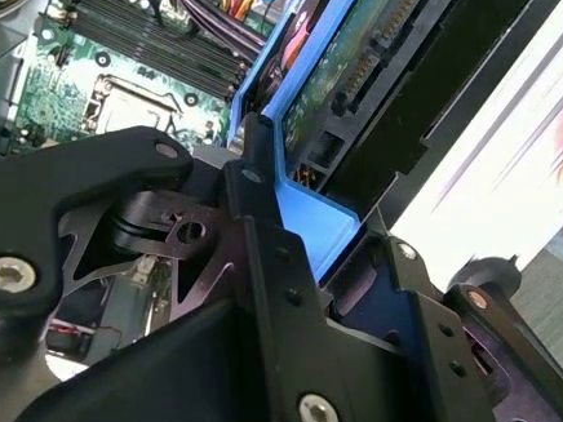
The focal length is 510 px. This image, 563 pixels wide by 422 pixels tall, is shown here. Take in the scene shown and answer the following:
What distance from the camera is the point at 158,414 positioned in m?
0.06

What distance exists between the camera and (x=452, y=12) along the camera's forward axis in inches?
4.93

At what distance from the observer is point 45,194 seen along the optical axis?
81 millimetres

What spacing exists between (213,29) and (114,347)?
23.7cm

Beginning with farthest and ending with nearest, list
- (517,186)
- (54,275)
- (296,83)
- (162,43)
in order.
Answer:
(517,186)
(162,43)
(296,83)
(54,275)

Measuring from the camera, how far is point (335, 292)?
0.438 ft

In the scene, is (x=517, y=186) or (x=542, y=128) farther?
(x=517, y=186)

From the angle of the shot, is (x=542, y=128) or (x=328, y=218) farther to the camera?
(x=542, y=128)

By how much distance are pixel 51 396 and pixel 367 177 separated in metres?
0.10

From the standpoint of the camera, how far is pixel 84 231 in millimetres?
94

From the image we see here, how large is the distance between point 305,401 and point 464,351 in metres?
0.04

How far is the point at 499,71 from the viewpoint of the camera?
255mm

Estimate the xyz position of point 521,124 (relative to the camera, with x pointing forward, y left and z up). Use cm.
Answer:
(46.6, -21.7, 7.9)

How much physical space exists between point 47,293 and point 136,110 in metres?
0.36

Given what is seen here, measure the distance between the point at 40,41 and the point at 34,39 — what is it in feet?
0.04

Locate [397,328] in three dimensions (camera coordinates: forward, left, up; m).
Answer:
(0.103, -0.023, -0.023)

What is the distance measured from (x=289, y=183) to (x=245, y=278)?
0.171 ft

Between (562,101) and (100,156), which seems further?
(562,101)

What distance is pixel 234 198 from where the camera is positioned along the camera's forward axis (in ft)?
0.35

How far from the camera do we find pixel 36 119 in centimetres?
41.1

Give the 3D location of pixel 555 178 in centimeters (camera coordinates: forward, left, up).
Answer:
(49.9, -26.5, 3.1)

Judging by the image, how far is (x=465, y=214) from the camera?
1.690 feet

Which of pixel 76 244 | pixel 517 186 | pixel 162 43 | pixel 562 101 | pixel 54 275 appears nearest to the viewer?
pixel 54 275
